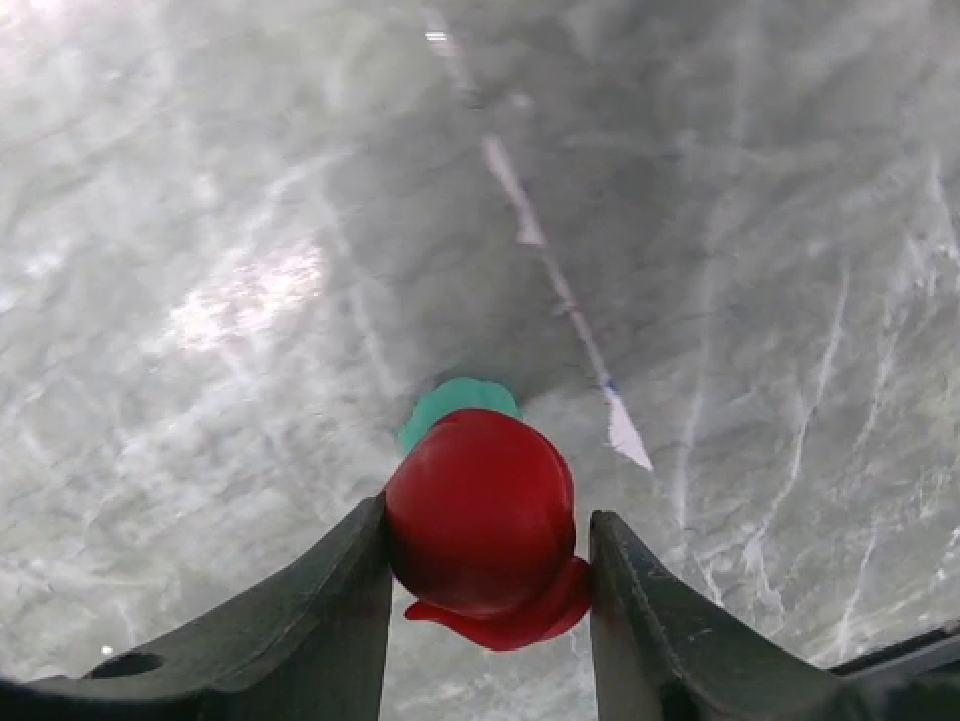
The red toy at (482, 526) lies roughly 19 millimeters from the fingertips.
